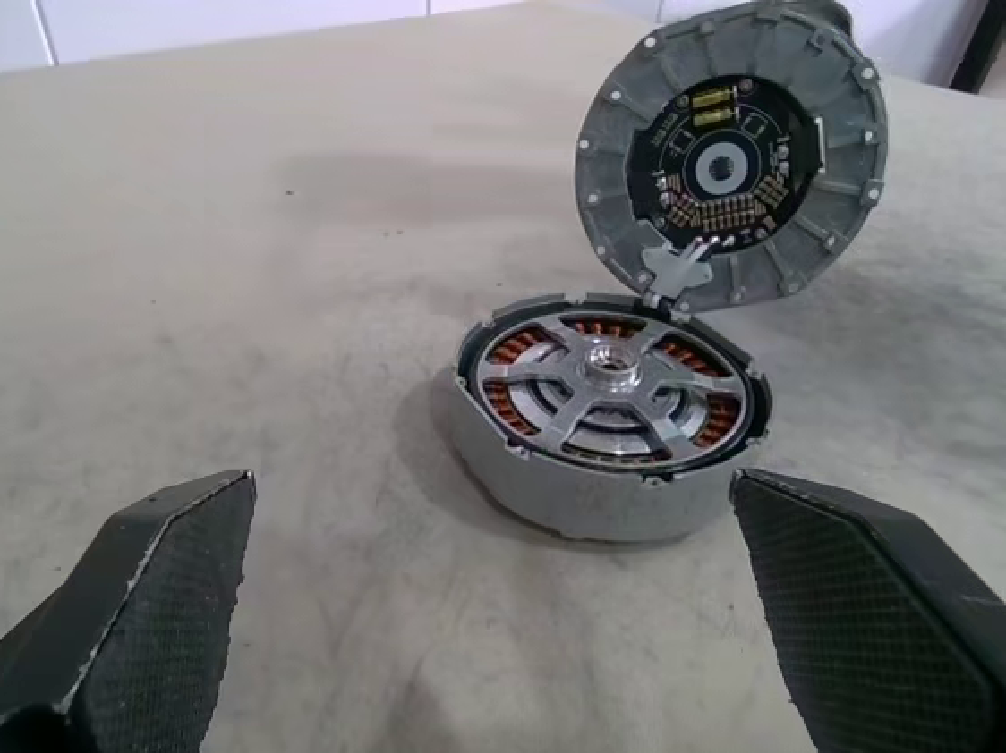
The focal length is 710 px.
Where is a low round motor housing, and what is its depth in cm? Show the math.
Location: (605, 419)
Endpoints: (454, 404), (764, 432)
Size in the image = √((764 - 454)² + (432 - 404)²) = 311 px
Physical size ≈ 8.2 cm
Depth = focal length × physical size / size in the image = 710 × 8.2 / 311 = 18.7 cm
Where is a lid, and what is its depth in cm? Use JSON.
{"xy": [733, 142], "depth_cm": 21.2}
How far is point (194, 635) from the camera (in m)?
0.080
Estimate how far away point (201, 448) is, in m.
0.212
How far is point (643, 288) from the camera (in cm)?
22.8
